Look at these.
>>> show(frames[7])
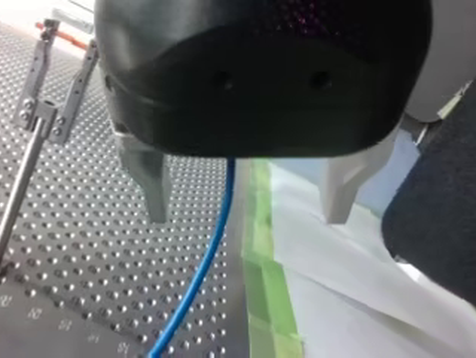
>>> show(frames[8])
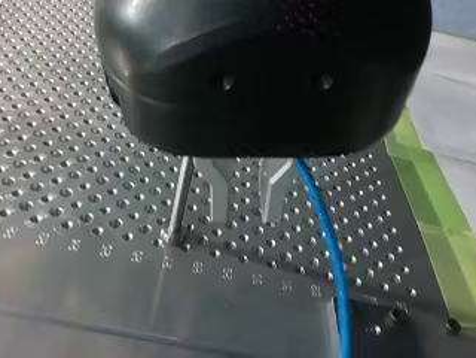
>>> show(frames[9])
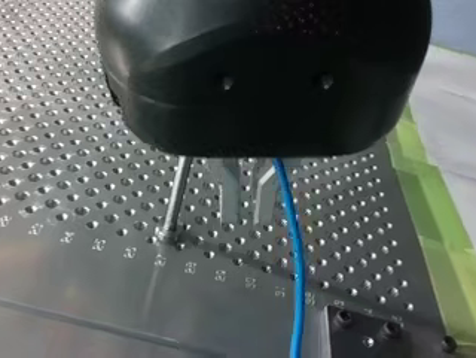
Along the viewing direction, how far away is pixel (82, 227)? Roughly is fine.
approx. 11 in
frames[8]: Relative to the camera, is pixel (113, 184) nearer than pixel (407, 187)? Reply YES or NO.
YES
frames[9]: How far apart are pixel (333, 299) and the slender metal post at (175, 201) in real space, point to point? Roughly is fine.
approx. 5 in
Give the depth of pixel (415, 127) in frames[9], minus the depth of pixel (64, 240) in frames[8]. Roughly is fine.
10 in
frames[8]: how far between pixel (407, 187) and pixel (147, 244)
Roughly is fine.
approx. 10 in
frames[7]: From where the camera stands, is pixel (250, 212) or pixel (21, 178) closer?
pixel (21, 178)
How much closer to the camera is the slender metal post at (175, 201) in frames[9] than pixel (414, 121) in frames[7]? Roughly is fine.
44 in
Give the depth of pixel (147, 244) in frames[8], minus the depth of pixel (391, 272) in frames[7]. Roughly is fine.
-17 in
